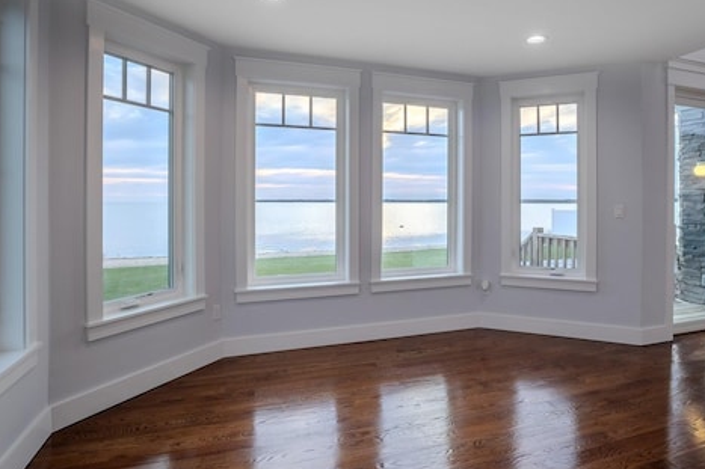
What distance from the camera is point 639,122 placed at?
13.7 ft

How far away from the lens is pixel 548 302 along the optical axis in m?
4.63

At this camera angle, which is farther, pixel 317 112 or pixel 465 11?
pixel 317 112

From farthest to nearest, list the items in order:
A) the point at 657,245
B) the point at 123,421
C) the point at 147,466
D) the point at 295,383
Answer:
1. the point at 657,245
2. the point at 295,383
3. the point at 123,421
4. the point at 147,466

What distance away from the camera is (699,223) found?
4.67m

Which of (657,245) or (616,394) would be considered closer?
(616,394)

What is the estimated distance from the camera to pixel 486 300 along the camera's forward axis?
491cm

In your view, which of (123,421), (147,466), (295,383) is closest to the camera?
(147,466)

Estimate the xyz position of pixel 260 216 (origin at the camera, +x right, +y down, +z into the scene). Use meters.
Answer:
(-0.75, -0.15, 4.20)

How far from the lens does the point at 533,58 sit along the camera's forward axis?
13.4 ft

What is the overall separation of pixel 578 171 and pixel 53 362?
13.9ft

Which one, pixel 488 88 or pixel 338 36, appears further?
pixel 488 88

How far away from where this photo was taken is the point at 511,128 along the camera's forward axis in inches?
186

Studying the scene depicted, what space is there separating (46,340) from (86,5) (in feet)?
5.98

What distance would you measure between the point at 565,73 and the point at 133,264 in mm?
3884

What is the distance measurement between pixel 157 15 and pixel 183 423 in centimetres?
250

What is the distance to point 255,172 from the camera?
415 cm

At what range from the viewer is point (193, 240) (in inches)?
146

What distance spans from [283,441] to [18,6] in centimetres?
245

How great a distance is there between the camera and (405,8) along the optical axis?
3062 millimetres

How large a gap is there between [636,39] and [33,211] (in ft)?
13.1

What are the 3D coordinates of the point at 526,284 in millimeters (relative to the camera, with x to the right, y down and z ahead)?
(1659, 471, 4715)

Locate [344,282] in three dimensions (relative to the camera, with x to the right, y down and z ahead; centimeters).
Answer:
(-6, 42, 442)
